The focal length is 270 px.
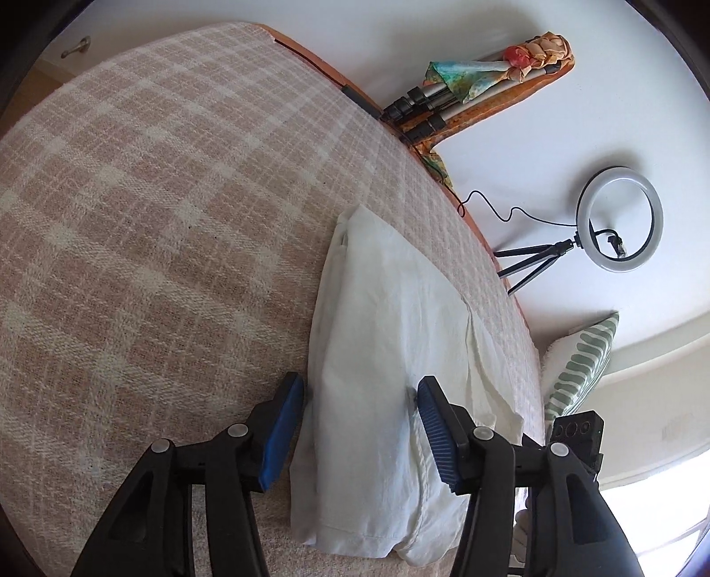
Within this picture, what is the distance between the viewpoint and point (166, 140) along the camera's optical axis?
0.320 ft

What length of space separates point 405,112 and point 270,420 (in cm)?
40.3

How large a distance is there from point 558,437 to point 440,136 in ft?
1.534

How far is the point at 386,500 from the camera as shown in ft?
0.315

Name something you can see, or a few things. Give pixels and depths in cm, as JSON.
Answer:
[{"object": "white garment", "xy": [376, 377], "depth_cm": 12.0}, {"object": "green striped pillow", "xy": [576, 364], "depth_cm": 76.1}, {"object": "small tripod", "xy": [549, 254], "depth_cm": 47.6}, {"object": "pink plaid blanket", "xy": [155, 199], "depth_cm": 9.1}]

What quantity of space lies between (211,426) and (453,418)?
0.295ft

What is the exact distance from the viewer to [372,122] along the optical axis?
293 mm

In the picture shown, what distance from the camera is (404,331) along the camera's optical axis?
0.142 meters

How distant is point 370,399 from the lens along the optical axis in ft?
0.375

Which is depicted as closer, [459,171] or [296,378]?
[296,378]

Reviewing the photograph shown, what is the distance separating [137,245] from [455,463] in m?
0.141

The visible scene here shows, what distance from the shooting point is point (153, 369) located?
0.077m

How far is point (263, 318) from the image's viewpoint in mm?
118

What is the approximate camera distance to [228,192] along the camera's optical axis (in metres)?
0.121

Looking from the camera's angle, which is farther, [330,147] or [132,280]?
[330,147]

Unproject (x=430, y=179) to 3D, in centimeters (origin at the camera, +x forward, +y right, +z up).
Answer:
(36.9, 10.9, 19.4)

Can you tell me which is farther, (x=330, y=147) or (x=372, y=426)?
(x=330, y=147)

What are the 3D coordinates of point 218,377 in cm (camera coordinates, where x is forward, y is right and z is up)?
(9.5, -5.5, -2.7)
